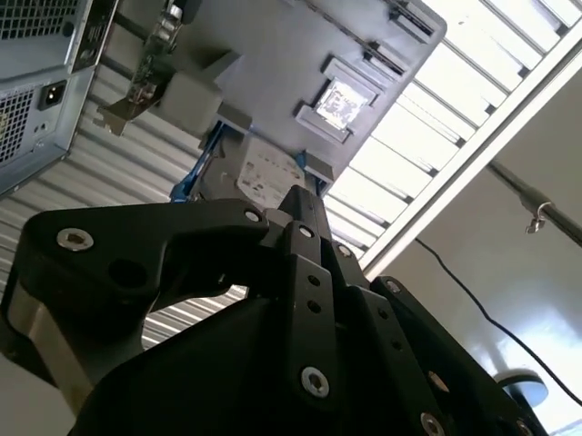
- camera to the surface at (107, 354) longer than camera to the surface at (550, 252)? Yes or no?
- no
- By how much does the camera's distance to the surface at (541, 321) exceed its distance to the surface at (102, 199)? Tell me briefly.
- Estimated 116.4 centimetres.
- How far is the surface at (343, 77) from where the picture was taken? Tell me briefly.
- Somewhere near 31.8 centimetres.
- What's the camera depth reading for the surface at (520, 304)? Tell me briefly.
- Estimated at 151.0 centimetres.
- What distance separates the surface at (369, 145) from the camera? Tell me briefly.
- Close to 36.8 centimetres.
